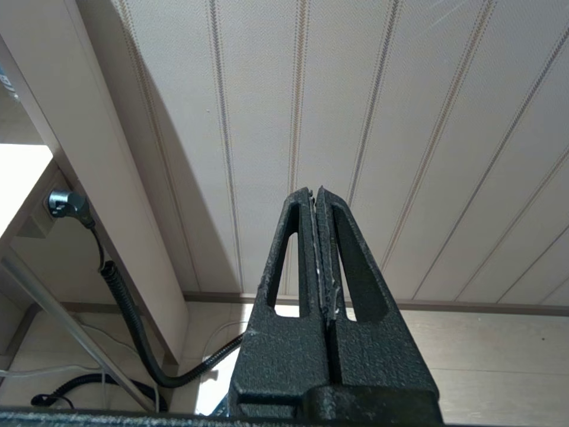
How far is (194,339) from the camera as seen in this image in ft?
3.566

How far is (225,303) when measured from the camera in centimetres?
115.2

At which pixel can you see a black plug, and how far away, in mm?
(67, 204), 450 mm

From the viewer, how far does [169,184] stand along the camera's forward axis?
78.7cm

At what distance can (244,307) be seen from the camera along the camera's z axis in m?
1.145

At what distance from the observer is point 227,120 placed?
0.654 meters

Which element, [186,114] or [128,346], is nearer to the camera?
[186,114]

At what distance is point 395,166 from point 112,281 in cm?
52.3

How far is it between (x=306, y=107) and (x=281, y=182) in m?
0.182

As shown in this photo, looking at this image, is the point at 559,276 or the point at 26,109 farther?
the point at 559,276

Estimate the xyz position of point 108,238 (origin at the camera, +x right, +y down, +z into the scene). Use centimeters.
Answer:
(-27.1, 3.9, 58.2)

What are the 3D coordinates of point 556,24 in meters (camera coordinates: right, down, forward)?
(0.351, -0.244, 0.493)

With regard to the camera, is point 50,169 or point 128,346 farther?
point 128,346

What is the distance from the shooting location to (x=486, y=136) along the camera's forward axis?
2.074ft

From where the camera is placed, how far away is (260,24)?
52.4cm

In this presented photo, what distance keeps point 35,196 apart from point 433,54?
541mm

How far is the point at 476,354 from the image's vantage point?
3.414 feet

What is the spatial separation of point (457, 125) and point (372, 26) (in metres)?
0.222
